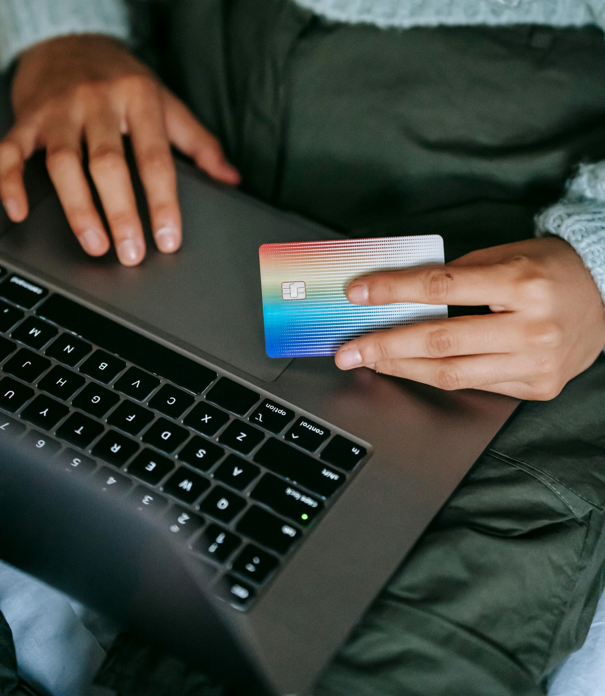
### Which sits in front relative to the camera, point column 346, row 346 or point column 195, row 215?
a: point column 195, row 215
b: point column 346, row 346
b

### Camera distance of the black keyboard key at column 128, row 343?
a: 43.1 cm
b: 20.8 cm
c: 10.0 cm
d: 4.9 cm
a

### depth of the credit card at column 324, row 286
a: 77.4 cm
b: 42.2 cm
b

### How far is point column 352, row 353 from me, looking through this camera?
a: 19.4 cm
b: 9.1 cm
c: 4.2 cm
d: 41.4 cm
d

### Depth estimate for point column 201, row 57, please.
a: 24.0 cm
b: 37.0 cm
c: 57.2 cm
c

